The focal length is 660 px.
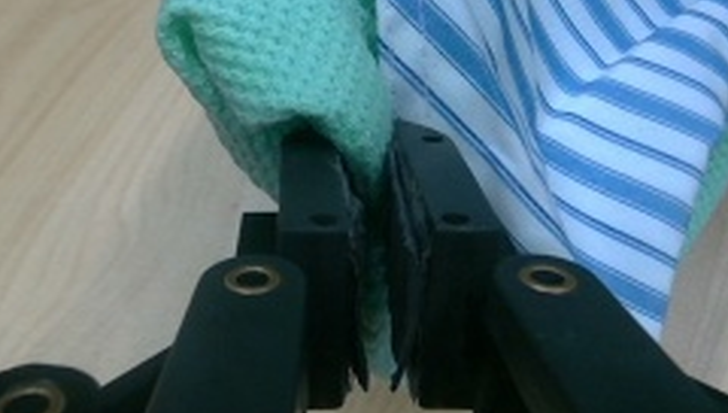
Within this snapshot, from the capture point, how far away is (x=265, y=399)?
0.190ft

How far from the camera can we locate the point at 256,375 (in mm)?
60

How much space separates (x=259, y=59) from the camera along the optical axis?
8.5 centimetres

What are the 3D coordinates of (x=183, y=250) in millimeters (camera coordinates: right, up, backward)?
(-57, -14, -203)

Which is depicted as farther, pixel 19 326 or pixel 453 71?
pixel 19 326

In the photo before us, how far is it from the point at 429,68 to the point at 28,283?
157 mm

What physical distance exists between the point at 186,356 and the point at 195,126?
173mm

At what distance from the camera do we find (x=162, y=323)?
0.634 ft

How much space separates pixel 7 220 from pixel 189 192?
0.061m

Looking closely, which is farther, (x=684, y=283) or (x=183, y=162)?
(x=183, y=162)

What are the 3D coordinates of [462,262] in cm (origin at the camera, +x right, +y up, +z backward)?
(1.0, -0.6, -7.2)

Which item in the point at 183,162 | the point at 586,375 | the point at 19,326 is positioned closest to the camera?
the point at 586,375

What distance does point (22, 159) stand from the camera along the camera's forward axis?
219 mm

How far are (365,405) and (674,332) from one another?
89 mm

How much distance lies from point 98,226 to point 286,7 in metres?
0.147

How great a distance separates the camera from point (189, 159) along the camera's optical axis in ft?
0.713

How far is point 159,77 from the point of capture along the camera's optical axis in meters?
0.233

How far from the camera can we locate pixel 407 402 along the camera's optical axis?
182mm

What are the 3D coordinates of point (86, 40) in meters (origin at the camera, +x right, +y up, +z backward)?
(-0.106, 0.063, -0.241)

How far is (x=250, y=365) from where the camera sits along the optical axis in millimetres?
61

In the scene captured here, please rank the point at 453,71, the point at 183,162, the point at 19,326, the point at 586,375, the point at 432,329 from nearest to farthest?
the point at 586,375
the point at 432,329
the point at 453,71
the point at 19,326
the point at 183,162

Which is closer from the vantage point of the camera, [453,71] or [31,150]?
[453,71]

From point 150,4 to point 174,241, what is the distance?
10.2 centimetres
